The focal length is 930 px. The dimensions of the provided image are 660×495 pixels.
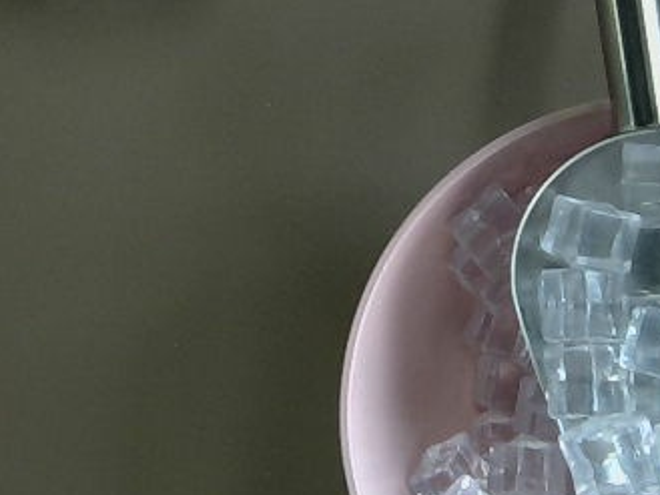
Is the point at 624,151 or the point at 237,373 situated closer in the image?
the point at 624,151

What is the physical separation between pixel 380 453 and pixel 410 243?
2.82 inches

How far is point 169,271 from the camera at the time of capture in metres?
0.41

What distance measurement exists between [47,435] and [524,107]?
9.74 inches

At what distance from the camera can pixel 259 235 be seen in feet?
1.32

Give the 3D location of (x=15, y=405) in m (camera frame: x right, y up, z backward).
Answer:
(-0.134, -0.068, -0.417)

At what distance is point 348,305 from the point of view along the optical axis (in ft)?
1.29

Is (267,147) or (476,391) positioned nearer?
(476,391)

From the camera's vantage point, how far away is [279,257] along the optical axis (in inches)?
15.79

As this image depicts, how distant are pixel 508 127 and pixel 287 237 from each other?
0.10 metres

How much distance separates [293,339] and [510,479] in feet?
0.38

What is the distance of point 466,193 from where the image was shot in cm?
30.8

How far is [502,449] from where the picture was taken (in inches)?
12.92

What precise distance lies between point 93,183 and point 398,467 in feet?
0.63

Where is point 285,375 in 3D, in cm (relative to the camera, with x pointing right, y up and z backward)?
(-1.8, -5.4, -39.6)

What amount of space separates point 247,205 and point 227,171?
1.8 cm

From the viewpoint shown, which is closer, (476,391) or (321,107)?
(476,391)

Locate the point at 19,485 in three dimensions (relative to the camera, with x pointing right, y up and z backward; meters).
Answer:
(-0.131, -0.101, -0.414)

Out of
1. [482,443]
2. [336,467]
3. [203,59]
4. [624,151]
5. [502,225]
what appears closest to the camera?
[624,151]

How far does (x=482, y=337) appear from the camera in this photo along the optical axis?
1.176 ft

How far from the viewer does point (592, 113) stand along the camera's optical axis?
28.4cm

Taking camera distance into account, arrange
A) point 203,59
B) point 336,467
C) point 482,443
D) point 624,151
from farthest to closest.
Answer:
point 203,59 > point 336,467 > point 482,443 > point 624,151

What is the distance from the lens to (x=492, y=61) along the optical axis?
0.39 m
